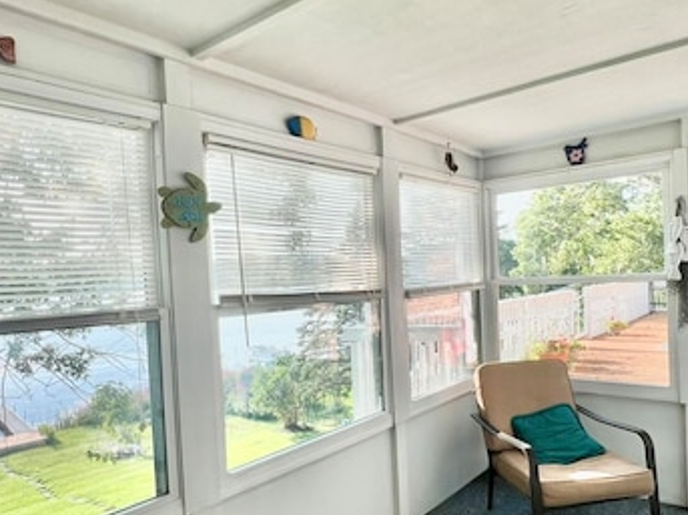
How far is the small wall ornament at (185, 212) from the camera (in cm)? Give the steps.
Edges: (158, 188), (211, 217)
Real size ≈ 22.0 cm
Size in pixels = √((211 - 158)² + (217 - 188)²) = 60 px
Focal length ≈ 510 px
Distance = focal length × real size / size in pixels = 510 × 22.0 / 60 = 187.0 cm
